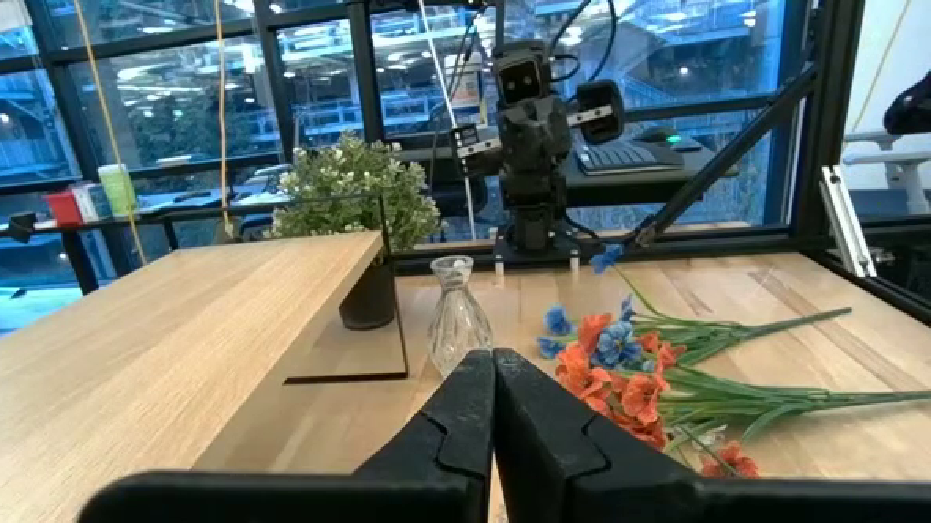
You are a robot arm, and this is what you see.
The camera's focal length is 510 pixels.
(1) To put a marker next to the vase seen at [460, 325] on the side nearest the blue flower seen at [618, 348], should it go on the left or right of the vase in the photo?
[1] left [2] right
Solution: 2
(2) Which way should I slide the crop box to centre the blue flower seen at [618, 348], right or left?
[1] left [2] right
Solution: 2
